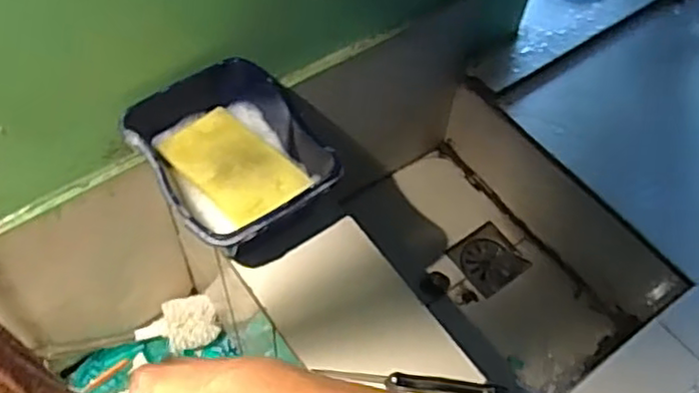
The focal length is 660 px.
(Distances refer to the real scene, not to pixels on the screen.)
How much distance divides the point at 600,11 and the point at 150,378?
103.2cm

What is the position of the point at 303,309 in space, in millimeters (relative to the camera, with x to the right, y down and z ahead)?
(-46, 114, 667)

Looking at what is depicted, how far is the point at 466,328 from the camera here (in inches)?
41.25

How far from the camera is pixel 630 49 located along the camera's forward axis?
115.9cm

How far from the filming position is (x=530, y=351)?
3.344 ft

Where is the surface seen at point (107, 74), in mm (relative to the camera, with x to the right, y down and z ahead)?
(-255, -128, 696)

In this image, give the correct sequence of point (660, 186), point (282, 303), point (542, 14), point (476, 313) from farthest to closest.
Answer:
point (542, 14)
point (476, 313)
point (660, 186)
point (282, 303)

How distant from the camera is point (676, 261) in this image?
916 mm

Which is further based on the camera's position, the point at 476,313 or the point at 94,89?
the point at 476,313

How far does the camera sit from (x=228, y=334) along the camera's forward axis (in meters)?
1.016

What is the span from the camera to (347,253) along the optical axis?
2.287ft

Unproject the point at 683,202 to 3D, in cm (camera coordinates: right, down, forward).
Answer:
(49.0, 0.8, 96.9)

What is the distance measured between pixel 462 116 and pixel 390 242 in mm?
293

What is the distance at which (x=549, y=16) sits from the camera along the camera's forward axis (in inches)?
46.54

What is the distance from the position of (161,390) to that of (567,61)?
90.7 centimetres

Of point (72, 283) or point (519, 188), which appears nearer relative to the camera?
point (72, 283)

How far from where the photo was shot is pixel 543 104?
104.8 cm

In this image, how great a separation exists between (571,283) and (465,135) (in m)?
0.320

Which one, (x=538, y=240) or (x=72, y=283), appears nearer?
(x=72, y=283)

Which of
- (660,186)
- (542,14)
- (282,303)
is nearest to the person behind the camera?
(282,303)

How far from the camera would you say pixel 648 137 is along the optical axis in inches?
40.49

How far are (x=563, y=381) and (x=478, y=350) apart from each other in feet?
0.441

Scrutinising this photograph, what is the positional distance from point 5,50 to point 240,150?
24.0cm
